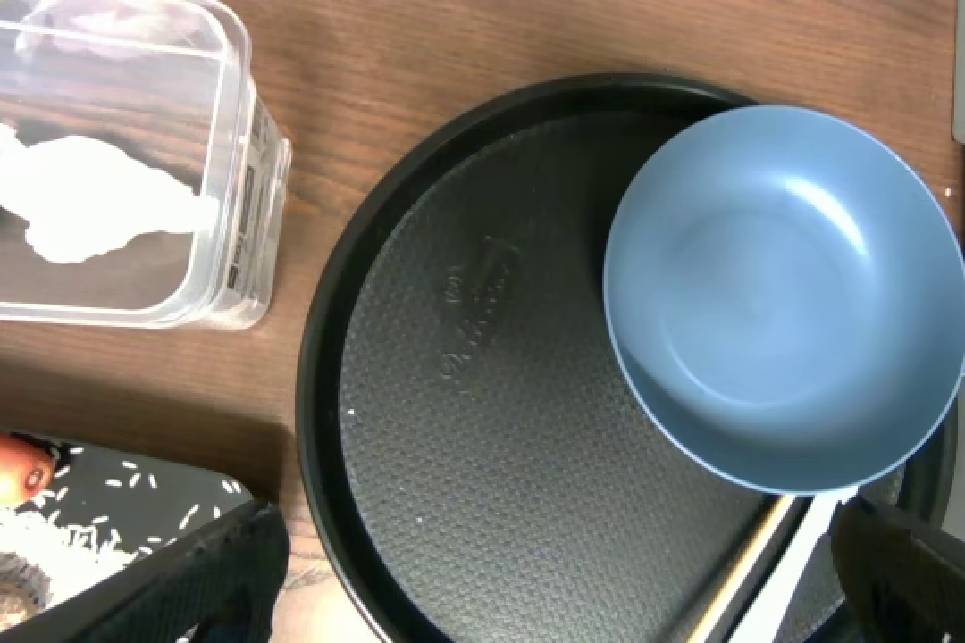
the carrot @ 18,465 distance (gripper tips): 29.3 cm.
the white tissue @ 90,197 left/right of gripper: Left.
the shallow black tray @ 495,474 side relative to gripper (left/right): Left.
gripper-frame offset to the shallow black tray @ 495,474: Left: 3.5 cm, down: 13.8 cm and forward: 17.2 cm.
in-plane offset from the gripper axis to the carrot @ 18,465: Left: 24.3 cm and down: 9.9 cm.
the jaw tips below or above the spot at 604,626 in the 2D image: Above.
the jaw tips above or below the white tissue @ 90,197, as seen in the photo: Below.
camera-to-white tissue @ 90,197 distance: 27.4 cm.
